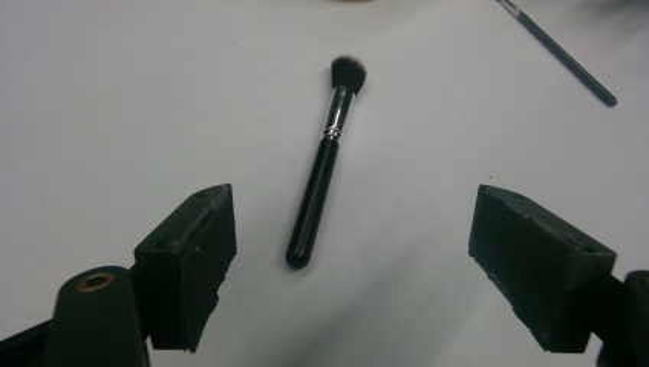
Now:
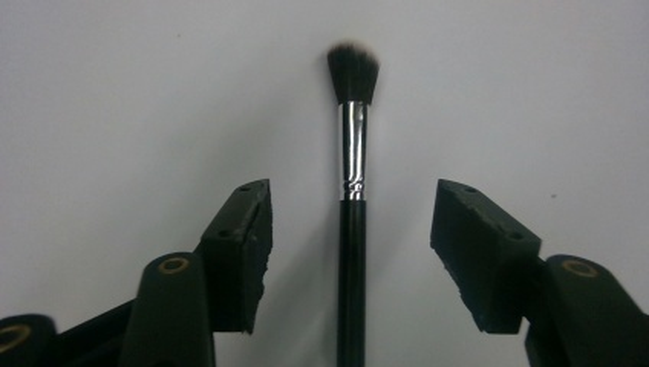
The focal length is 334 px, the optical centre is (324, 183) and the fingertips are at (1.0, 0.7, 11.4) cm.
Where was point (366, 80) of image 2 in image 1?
[355, 77]
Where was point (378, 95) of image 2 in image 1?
[363, 93]
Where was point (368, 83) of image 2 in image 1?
[356, 79]
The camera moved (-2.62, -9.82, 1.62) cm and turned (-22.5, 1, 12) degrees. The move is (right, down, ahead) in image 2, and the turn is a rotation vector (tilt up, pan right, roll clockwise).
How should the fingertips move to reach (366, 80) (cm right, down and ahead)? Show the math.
Same point in image 1: (355, 77)
Lens distortion: small
With the camera's turn undone = (355, 77) rotated by (22.5, -1, -12) degrees = (312, -102)
Parallax in y = -102 - 80 = -182 px
Pixels from centre = -102 - 183 = -285 px
Depth = (focal length * move down - pixels from centre * move ahead) / parallax = (334 * (-9.82) - (-285) * 1.62) / (-182) = (-3279.88 - (-461.7)) / (-182) = -2818.18 / (-182) = 15.5 cm
Right of the camera = (x - centre x) * depth / focal length = (366 - 324) * 15.5 / 334 = 1.9 cm
Down from the camera = (y - centre y) * depth / focal length = (80 - 183) * 15.5 / 334 = -4.8 cm
Offset = (right, down, depth) - fingertips = (1.9, -4.8, 15.5) - (1.0, 0.7, 11.4) = (0.9, -5.5, 4.1) cm
If I closed now, would that point be between the fingertips? no
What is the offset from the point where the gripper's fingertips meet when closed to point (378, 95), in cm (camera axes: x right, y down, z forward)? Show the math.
Same point in image 1: (363, 93)
Lens distortion: small
With the camera's turn undone = (363, 93) rotated by (22.5, -1, -12) degrees = (325, -80)
Parallax in y = -80 - 95 = -175 px
Pixels from centre = -80 - 183 = -263 px
Depth = (focal length * move down - pixels from centre * move ahead) / parallax = (334 * (-9.82) - (-263) * 1.62) / (-175) = (-3279.88 - (-426.06)) / (-175) = -2853.82 / (-175) = 16.3 cm
Right of the camera = (x - centre x) * depth / focal length = (378 - 324) * 16.3 / 334 = 2.6 cm
Down from the camera = (y - centre y) * depth / focal length = (95 - 183) * 16.3 / 334 = -4.3 cm
Offset = (right, down, depth) - fingertips = (2.6, -4.3, 16.3) - (1.0, 0.7, 11.4) = (1.6, -5.0, 4.9) cm
If I closed now, would that point be between the fingertips? no
